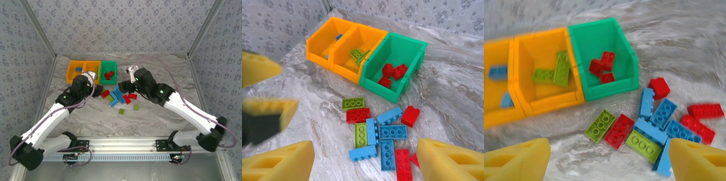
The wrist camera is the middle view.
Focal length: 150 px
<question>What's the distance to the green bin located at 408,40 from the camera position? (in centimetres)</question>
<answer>41.5 cm.</answer>
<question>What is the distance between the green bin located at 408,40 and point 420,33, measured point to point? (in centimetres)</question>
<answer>15.1 cm.</answer>
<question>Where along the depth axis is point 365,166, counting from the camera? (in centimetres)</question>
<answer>34.6 cm.</answer>
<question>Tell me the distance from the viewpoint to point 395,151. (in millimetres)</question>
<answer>331 mm.</answer>
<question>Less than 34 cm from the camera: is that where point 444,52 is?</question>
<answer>No.</answer>
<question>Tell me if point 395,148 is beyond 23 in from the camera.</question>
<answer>No.</answer>
